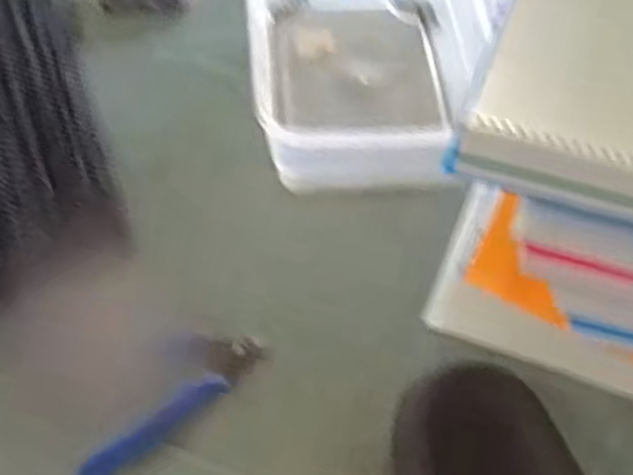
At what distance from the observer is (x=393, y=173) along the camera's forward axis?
498 mm

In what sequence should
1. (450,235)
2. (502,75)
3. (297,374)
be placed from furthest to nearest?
(450,235), (297,374), (502,75)

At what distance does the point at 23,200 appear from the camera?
481mm

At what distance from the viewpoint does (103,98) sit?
556 mm

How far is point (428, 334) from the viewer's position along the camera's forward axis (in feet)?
1.507

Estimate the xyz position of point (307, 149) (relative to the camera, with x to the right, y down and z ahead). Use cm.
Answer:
(-0.5, -5.4, 49.2)

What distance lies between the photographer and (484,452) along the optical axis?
0.391 metres

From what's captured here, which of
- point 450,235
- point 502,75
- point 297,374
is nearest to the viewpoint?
point 502,75

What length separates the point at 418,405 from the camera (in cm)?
40.3

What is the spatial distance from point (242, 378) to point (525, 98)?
213 mm

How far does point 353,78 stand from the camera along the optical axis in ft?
1.911

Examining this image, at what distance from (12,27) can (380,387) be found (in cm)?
36.7

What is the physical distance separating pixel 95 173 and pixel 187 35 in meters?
0.149

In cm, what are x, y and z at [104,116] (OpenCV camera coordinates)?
(-14.4, -8.1, 54.4)

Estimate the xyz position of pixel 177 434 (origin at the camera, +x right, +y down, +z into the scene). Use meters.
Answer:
(-0.074, 0.106, 0.418)

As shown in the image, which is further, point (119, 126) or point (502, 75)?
point (119, 126)

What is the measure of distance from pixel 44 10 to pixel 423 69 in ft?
0.930

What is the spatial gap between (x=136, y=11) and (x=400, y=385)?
0.363m

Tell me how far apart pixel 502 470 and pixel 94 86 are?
376mm

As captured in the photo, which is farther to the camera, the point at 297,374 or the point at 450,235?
the point at 450,235

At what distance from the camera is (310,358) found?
1.474 ft

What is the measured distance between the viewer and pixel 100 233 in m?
0.490
